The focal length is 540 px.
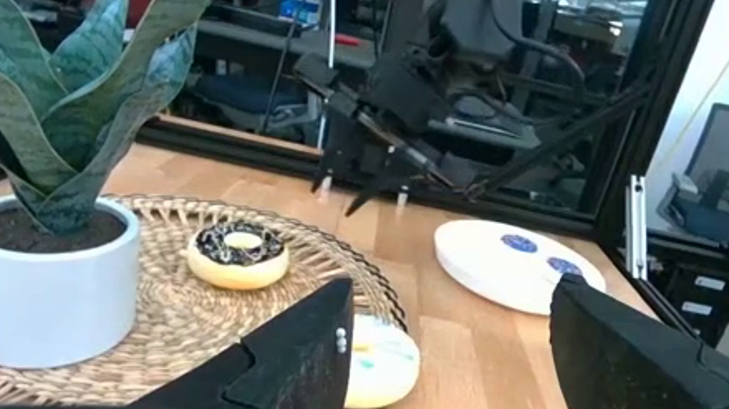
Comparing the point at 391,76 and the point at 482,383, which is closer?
the point at 482,383

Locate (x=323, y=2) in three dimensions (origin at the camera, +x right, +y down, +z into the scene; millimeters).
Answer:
(-104, -533, 1431)

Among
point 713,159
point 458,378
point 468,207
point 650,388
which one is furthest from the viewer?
point 713,159

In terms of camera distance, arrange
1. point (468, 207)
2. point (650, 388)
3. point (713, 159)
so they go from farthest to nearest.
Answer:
point (713, 159)
point (468, 207)
point (650, 388)

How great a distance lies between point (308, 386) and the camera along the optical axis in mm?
70

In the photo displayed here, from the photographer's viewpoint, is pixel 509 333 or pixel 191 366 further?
pixel 509 333

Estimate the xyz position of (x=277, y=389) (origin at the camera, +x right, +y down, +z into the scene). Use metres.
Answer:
(-0.010, 0.021, 0.062)

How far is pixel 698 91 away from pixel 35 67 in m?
3.032

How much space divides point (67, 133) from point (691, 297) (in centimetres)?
82.6

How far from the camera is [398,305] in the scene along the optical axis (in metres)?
0.474

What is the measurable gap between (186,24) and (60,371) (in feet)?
0.719

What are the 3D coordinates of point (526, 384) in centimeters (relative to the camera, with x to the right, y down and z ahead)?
(12.7, 14.2, 40.9)

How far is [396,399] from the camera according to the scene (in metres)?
0.348

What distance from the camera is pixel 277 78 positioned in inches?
43.00

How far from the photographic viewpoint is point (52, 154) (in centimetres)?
28.9

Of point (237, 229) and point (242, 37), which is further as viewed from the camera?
point (242, 37)

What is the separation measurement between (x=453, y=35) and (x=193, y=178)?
411 millimetres

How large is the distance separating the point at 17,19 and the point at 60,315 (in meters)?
0.162

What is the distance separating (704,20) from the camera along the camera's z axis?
65.8cm

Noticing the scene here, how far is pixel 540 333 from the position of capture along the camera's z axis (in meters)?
0.489

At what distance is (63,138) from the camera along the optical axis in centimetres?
29.4

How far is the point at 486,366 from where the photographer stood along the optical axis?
1.383 ft

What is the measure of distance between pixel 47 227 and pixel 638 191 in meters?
0.692
